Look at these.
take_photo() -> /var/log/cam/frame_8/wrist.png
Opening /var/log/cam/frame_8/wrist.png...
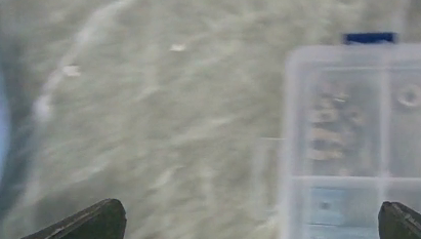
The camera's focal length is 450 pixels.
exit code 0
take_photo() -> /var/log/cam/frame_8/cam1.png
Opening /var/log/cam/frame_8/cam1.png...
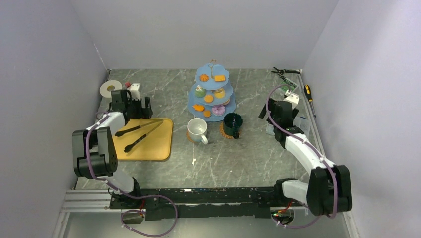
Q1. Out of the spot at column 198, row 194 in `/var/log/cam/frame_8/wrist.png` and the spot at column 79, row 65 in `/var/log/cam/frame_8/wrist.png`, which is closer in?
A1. the spot at column 198, row 194 in `/var/log/cam/frame_8/wrist.png`

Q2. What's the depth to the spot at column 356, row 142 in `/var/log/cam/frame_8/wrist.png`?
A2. 23.1 cm

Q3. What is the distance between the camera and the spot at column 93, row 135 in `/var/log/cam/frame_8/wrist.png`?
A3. 30.3 cm

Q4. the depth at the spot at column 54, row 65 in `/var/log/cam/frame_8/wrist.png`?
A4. 32.6 cm

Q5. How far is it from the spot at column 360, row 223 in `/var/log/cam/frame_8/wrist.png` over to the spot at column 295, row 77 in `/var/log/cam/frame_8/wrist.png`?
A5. 8.6 cm

